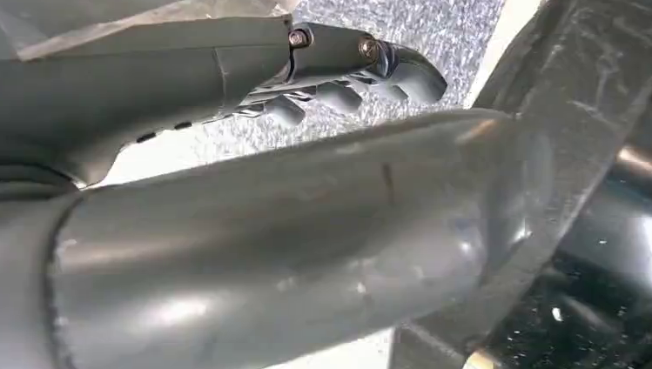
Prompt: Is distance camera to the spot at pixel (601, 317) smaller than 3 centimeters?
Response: no

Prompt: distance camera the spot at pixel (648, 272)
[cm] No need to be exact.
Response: approx. 7 centimeters

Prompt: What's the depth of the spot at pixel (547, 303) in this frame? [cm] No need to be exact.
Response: approx. 8 centimeters

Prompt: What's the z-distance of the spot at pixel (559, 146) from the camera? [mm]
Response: approx. 70 millimeters

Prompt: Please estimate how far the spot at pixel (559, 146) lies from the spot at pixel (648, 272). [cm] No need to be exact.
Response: approx. 3 centimeters

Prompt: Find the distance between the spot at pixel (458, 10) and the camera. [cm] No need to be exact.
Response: approx. 86 centimeters

